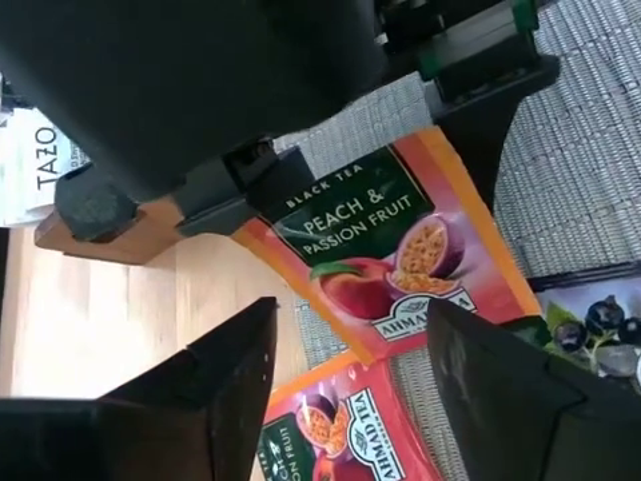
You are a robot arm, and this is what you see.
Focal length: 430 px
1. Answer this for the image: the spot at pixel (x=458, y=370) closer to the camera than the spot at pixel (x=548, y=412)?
Nope.
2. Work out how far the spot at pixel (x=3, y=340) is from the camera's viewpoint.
353mm.
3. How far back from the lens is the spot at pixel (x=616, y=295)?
128mm.
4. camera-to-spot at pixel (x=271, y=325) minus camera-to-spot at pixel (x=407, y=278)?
-42mm.
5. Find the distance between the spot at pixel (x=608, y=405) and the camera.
59mm.
